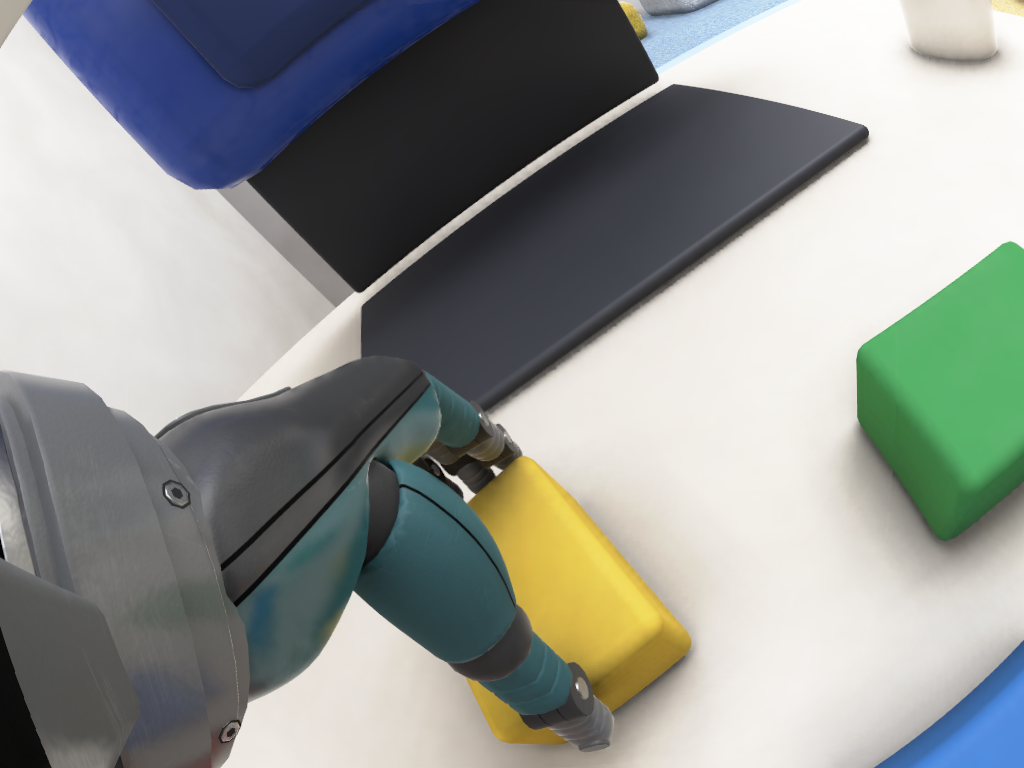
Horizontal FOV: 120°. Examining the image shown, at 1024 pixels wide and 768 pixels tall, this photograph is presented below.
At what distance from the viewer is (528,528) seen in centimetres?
17.8

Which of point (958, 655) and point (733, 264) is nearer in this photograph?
point (958, 655)

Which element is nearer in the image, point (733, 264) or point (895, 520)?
point (895, 520)

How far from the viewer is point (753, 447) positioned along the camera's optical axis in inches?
7.77

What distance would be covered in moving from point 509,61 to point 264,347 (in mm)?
1044

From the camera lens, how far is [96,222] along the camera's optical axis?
784mm

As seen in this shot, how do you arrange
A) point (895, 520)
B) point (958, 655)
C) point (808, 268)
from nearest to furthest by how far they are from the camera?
point (958, 655) < point (895, 520) < point (808, 268)

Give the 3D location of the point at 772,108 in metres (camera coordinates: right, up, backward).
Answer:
(0.221, 0.233, -0.328)

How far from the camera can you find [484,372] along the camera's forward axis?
32.1 cm

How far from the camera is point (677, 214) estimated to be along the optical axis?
31.0 cm

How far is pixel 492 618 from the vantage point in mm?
94

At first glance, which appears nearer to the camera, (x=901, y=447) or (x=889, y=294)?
(x=901, y=447)

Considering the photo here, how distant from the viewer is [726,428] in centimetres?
21.1

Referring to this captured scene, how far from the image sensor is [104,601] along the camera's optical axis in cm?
2.9

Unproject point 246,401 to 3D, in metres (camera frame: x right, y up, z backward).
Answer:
(-0.052, -0.003, -0.086)

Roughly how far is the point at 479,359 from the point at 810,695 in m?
0.28

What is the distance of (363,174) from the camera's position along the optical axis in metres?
0.47

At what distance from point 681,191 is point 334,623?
0.35 m

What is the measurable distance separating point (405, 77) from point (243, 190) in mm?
1983

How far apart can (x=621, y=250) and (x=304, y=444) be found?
11.35 inches

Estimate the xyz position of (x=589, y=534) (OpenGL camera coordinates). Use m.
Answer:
(0.027, -0.053, -0.166)

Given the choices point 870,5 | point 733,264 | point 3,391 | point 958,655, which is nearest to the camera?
point 3,391

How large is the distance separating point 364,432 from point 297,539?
3.2 cm
